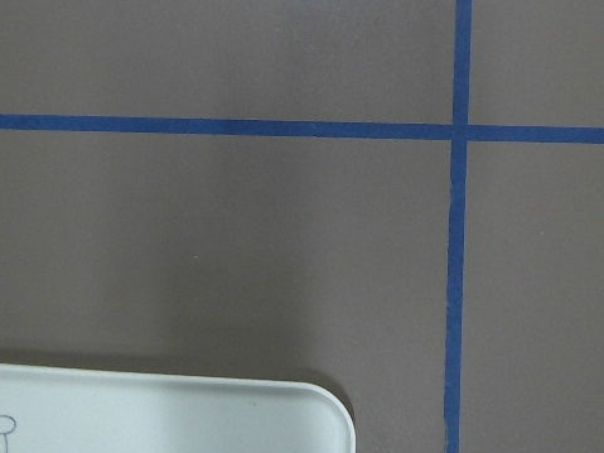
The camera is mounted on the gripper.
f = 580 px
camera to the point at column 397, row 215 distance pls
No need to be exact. 15 in
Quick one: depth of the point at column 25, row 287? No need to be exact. 15 in
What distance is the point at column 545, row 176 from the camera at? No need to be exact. 14 in
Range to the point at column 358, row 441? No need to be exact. 15 in
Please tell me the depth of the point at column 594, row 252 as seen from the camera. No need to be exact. 14 in
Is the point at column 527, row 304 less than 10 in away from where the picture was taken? no
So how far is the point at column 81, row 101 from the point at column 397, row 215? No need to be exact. 9 in
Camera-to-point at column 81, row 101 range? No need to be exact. 15 in
